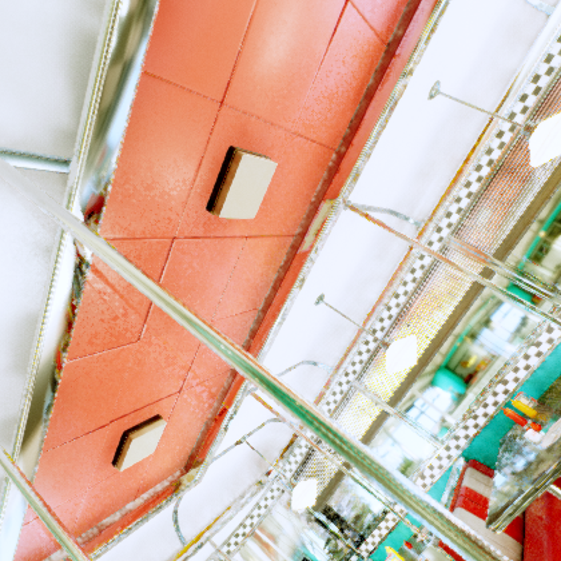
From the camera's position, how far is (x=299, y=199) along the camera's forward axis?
311 cm

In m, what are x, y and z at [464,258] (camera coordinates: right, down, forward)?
(1.88, -0.20, 4.57)

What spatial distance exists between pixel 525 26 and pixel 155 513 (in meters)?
5.43

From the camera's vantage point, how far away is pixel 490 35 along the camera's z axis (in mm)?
4035

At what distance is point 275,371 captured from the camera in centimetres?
454

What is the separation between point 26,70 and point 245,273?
196 centimetres

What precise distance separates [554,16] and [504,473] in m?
3.90

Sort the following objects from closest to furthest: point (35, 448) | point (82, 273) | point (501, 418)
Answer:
point (82, 273) → point (35, 448) → point (501, 418)

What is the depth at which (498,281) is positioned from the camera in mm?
4478

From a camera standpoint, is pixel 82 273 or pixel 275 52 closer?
pixel 82 273

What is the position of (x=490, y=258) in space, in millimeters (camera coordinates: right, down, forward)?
(2104, -193, 4470)

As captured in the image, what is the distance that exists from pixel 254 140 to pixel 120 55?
1.11m

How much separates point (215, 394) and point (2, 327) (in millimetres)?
2524

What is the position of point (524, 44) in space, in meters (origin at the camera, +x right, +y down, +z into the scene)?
(2.13, -2.04, 4.14)

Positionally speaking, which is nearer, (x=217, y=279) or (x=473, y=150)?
(x=217, y=279)

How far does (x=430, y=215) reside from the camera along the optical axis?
4.60 metres

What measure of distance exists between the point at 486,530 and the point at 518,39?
430cm

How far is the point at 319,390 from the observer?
539 cm

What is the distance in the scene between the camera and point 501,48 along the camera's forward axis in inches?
164

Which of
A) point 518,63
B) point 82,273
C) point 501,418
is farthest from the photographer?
point 501,418

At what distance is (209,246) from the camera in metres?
2.48

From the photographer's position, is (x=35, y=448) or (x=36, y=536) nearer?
(x=35, y=448)

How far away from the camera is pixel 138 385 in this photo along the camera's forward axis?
2.68m
